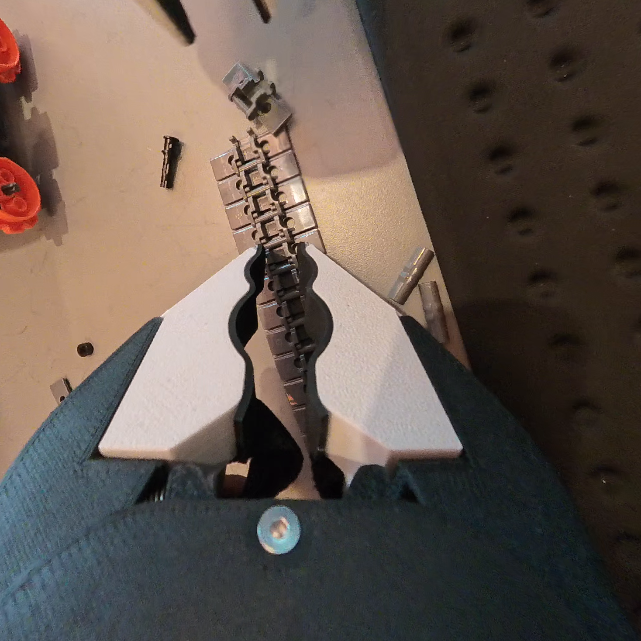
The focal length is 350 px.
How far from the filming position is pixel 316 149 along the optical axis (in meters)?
0.15

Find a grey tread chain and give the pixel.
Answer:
(267, 193)

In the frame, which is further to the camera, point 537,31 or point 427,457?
point 537,31

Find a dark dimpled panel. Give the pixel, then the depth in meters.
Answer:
(566, 184), 0.118 meters

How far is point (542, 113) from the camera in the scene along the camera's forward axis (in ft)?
0.38

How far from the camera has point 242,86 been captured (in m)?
0.14

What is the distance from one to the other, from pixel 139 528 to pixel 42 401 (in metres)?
0.20

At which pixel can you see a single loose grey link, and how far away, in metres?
[257,93], 0.142 metres

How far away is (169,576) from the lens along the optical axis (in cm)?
4.6

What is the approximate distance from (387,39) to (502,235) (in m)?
0.08

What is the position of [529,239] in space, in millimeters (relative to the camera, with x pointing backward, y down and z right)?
(-122, -28, 67)

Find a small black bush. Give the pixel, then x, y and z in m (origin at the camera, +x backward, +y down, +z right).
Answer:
(84, 348), at (-0.180, 0.014, -0.130)

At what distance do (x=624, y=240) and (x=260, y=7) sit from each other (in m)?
0.14

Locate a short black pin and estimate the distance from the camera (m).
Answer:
(169, 162), 0.153 m

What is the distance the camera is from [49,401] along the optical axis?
19.2 centimetres

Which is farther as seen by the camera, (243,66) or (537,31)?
(243,66)

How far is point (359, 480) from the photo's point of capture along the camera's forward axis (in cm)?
6.2

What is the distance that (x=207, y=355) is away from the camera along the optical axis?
8.1 cm

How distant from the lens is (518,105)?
0.12 metres

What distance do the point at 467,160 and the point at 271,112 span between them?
8.4 centimetres

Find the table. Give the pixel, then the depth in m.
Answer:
[117,120], 0.160 m

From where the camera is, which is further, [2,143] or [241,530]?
[2,143]

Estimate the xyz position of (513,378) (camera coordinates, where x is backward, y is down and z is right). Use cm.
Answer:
(-13.3, 1.8, 6.5)
